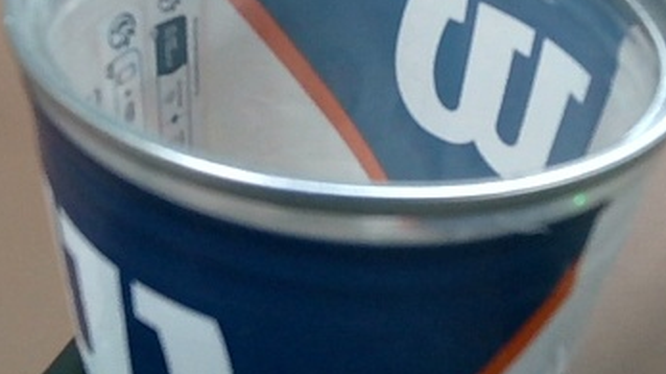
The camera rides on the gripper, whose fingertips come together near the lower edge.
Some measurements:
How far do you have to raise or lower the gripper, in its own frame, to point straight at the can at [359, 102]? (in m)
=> It's 0.058 m up.
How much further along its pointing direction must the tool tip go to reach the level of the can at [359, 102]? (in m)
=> Around 0.012 m to go.
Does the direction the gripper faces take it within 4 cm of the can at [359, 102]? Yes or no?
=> no
